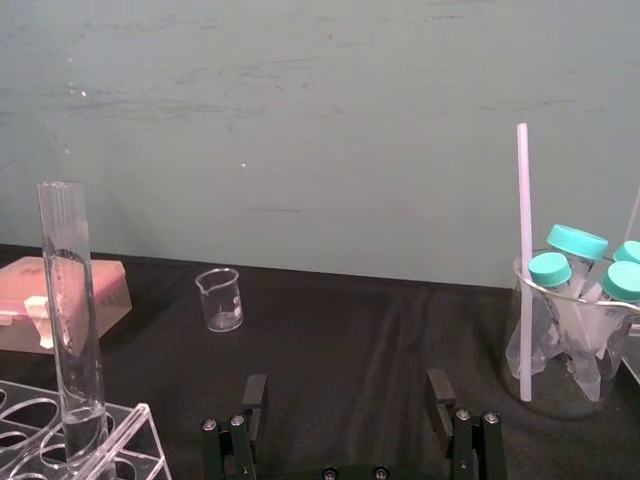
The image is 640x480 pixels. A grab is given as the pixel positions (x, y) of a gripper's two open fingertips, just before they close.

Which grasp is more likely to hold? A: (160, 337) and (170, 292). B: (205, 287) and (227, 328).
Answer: B

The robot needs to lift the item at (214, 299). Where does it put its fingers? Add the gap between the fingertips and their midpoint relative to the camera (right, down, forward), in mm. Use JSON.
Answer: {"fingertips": [[190, 311], [253, 298]], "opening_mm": 60, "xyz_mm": [-98, 56, 378]}

